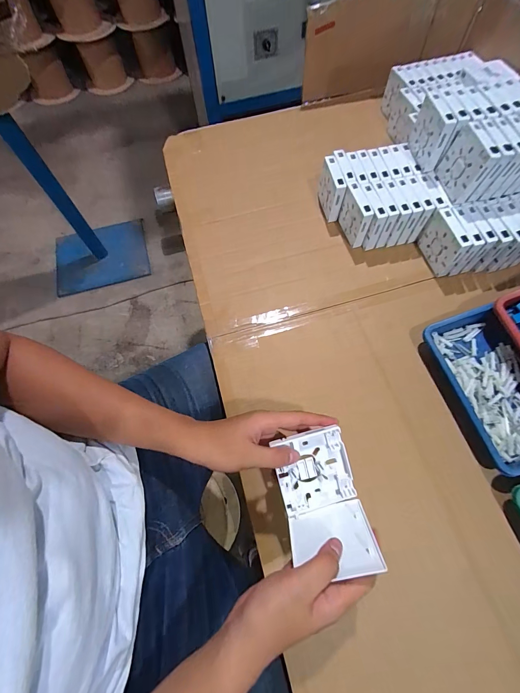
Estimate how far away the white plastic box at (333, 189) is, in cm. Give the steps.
Edges: (335, 158), (325, 220)
True size ≈ 12.7 cm
Size in pixels = sqrt((335 - 325)^2 + (220 - 158)^2) = 63 px
Focal length ≈ 310 px
Distance from the camera = focal length * true size / size in pixels = 310 * 12.7 / 63 = 62.5 cm
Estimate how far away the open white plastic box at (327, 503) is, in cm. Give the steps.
Edges: (302, 432), (344, 581)
True size ≈ 17.4 cm
Size in pixels = sqrt((344 - 302)^2 + (581 - 432)^2) = 155 px
Distance from the camera = focal length * true size / size in pixels = 310 * 17.4 / 155 = 34.8 cm
